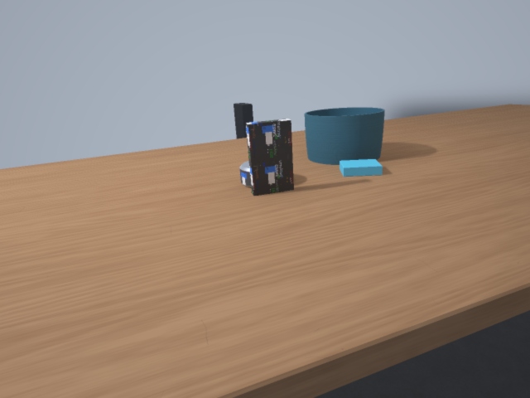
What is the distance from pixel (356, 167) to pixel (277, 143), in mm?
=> 167
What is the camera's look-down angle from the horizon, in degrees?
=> 19
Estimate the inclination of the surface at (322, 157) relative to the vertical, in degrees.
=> 5
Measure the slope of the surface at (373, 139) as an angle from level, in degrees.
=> 87
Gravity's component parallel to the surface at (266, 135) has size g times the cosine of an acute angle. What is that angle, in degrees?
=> 0
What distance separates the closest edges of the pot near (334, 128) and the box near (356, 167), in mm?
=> 30
